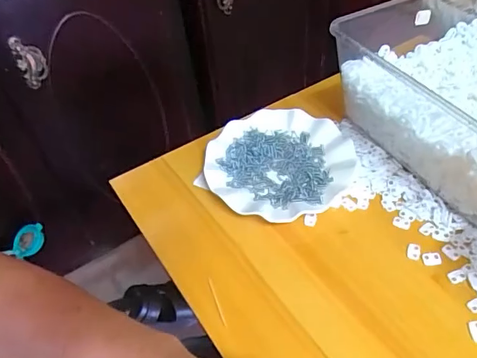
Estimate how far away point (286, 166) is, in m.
0.535
